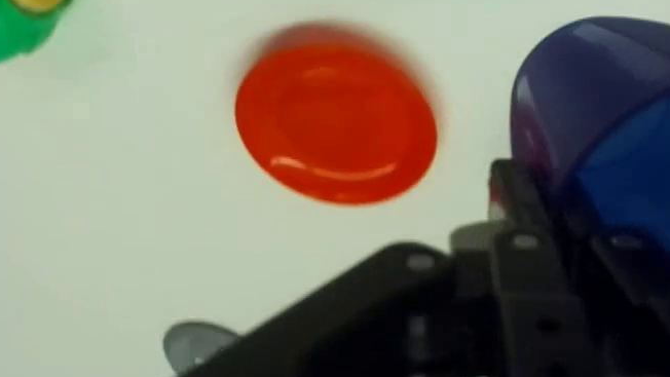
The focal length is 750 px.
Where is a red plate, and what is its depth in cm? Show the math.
Pixel: (336, 122)
Edge pixels: (256, 57), (420, 180)
Apparent size = sqrt((420 - 256)^2 + (180 - 57)^2) = 205 px
Real size ≈ 9.6 cm
Depth = focal length * real size / apparent size = 750 * 9.6 / 205 = 35.1 cm
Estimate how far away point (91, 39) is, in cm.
36.3
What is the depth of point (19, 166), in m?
0.434
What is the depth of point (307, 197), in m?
0.400
